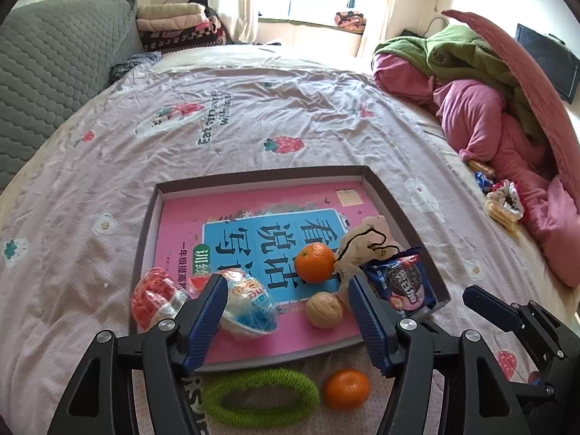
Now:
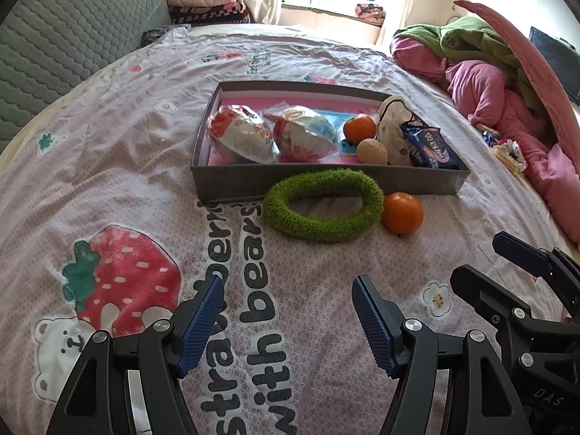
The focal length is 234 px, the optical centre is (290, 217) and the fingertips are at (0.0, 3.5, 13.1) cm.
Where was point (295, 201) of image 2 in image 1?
[230, 395]
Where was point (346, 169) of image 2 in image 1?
[279, 371]
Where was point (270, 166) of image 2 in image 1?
[199, 373]
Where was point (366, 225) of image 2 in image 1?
[300, 418]
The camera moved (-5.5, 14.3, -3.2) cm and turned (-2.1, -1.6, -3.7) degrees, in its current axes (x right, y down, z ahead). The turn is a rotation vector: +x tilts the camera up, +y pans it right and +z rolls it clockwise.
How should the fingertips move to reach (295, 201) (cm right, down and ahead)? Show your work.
In image 1: (230, 395)
Lens distortion: too large to triangulate
Depth by eye ≈ 19.3 cm
Right of the camera = (x − centre x) × depth / focal length = (295 − 290) × 19.3 / 234 = 0.4 cm
Down from the camera = (y − centre y) × depth / focal length = (201 − 217) × 19.3 / 234 = -1.3 cm
Offset = (right, down, depth) − fingertips = (0.4, -1.3, 19.3) − (0.0, 3.5, 13.1) = (0.4, -4.8, 6.2) cm
Would the fingertips close on that exact spot? no
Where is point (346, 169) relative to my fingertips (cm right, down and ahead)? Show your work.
In image 1: (279, 371)
Lens distortion: too large to triangulate
Depth by eye ≈ 18.1 cm
Right of the camera ≈ 4.5 cm
Down from the camera ≈ -3.9 cm
Offset = (right, down, depth) − fingertips = (4.5, -3.9, 18.1) − (0.0, 3.5, 13.1) = (4.5, -7.4, 5.0) cm
Would the fingertips close on that exact spot? no
